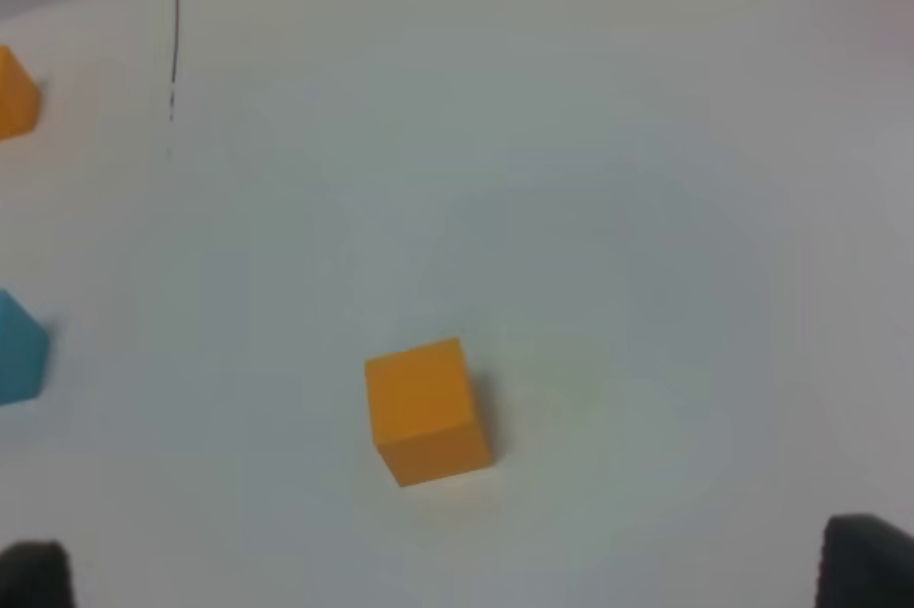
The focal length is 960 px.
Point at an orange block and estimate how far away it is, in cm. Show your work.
Position in the image: (427, 430)
Opposite edges: (406, 352), (439, 476)
Size in the image = sqrt((439 - 406)^2 + (476 - 352)^2) = 128 px
Physical size: about 4.6 cm
Distance from the camera = focal length * physical size / size in the image = 960 * 4.6 / 128 = 34.5 cm
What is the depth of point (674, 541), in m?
0.313
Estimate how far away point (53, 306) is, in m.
0.436
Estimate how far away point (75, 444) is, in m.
0.386
